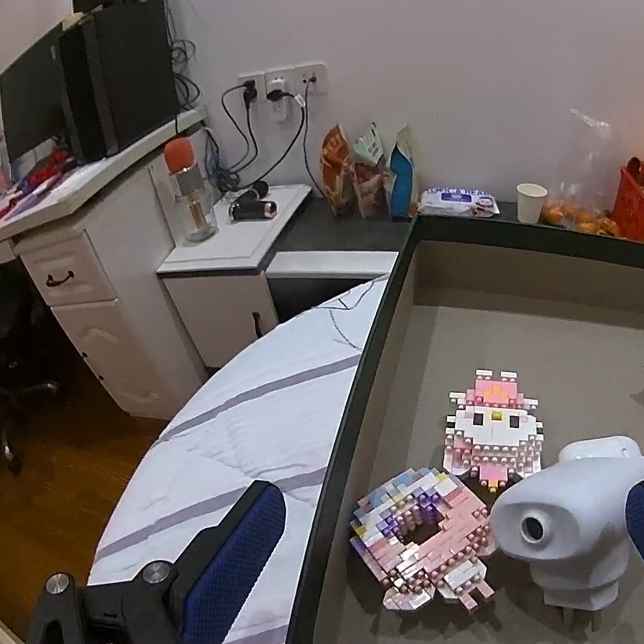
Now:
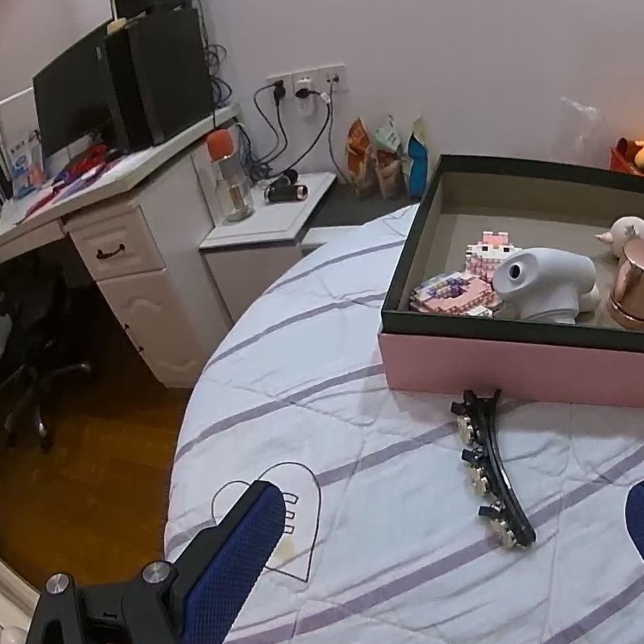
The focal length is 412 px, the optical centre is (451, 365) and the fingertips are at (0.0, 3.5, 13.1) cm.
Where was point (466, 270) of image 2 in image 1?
[446, 459]
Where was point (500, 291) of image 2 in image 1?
[502, 543]
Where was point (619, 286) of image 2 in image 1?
out of view
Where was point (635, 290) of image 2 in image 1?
out of view
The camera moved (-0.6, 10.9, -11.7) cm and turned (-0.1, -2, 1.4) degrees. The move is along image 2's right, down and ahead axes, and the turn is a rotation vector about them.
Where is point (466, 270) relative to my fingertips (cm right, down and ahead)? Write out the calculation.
In image 1: (446, 459)
Lens distortion: small
Without the rotation = (446, 459) rotated by (0.1, 2, -1.4) degrees = (463, 458)
Parallax in y = 458 - 270 = 188 px
Pixels from centre = 458 - 365 = 93 px
Depth = (focal length * move down - pixels from centre * move ahead) / parallax = (412 * 10.9 - 93 * (-11.7)) / 188 = (4490.8 - (-1088.1)) / 188 = 5578.9 / 188 = 29.7 cm
Right of the camera = (x - centre x) * depth / focal length = (466 - 451) * 29.7 / 412 = 1.1 cm
Down from the camera = (y - centre y) * depth / focal length = (270 - 365) * 29.7 / 412 = -6.8 cm
Offset = (right, down, depth) - fingertips = (1.1, -6.8, 29.7) - (0.0, 3.5, 13.1) = (1.1, -10.3, 16.6) cm
Between the fingers? no
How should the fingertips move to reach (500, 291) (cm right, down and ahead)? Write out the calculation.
In image 1: (502, 543)
Lens distortion: noticeable, but triangulation still works here
Without the rotation = (502, 543) rotated by (0.1, 2, -1.4) degrees = (521, 542)
Parallax in y = 542 - 291 = 251 px
Pixels from centre = 542 - 365 = 177 px
Depth = (focal length * move down - pixels from centre * move ahead) / parallax = (412 * 10.9 - 177 * (-11.7)) / 251 = (4490.8 - (-2070.9)) / 251 = 6561.7 / 251 = 26.1 cm
Right of the camera = (x - centre x) * depth / focal length = (500 - 451) * 26.1 / 412 = 3.1 cm
Down from the camera = (y - centre y) * depth / focal length = (291 - 365) * 26.1 / 412 = -4.7 cm
Offset = (right, down, depth) - fingertips = (3.1, -4.7, 26.1) - (0.0, 3.5, 13.1) = (3.1, -8.2, 13.0) cm
Between the fingers? no
